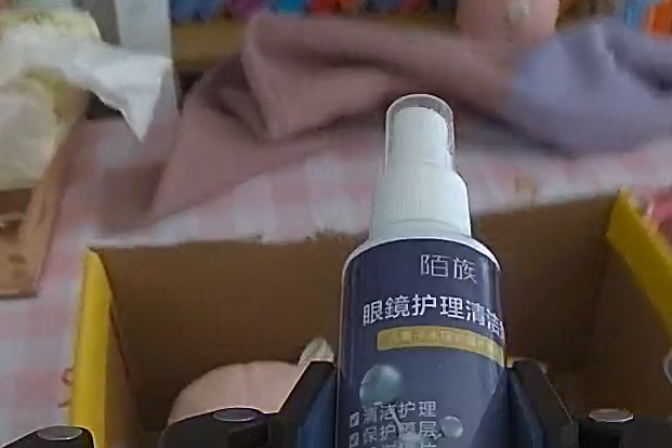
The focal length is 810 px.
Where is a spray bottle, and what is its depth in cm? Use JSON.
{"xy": [424, 427], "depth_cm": 12.2}
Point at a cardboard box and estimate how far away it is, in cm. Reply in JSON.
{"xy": [580, 315], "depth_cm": 39.2}
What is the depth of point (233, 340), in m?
0.348
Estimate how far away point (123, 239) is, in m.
0.494
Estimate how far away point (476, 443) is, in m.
0.123
